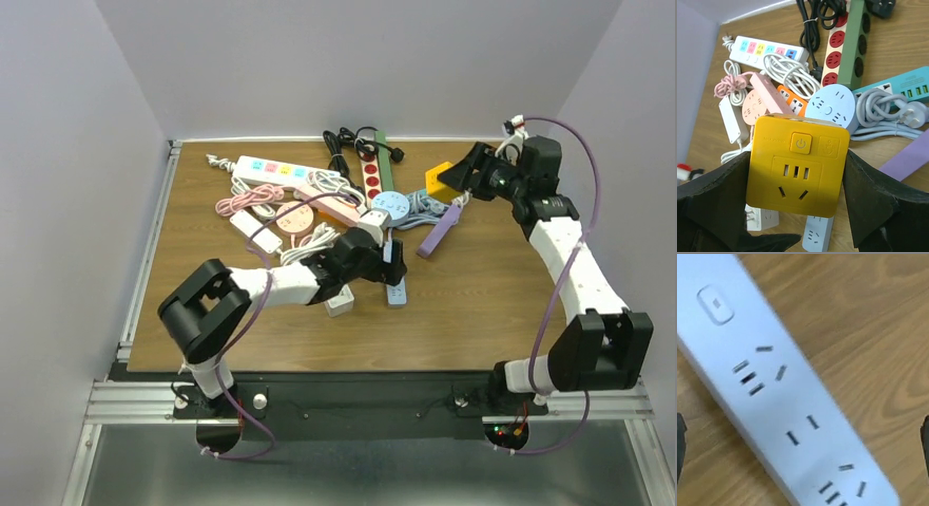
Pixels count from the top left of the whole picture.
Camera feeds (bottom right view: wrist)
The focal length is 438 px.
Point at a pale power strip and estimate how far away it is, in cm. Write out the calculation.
Pixel: (773, 392)
Opposite edges: (728, 415), (806, 361)
Span in the image = sqrt((806 - 728)^2 + (415 - 361)^2) = 95 px
Actual span ≈ 4.5 cm
Depth = focal length * actual span / span in the image = 438 * 4.5 / 95 = 20.7 cm
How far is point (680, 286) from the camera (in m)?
0.193
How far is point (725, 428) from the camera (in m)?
0.220
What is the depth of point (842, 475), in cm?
21.1
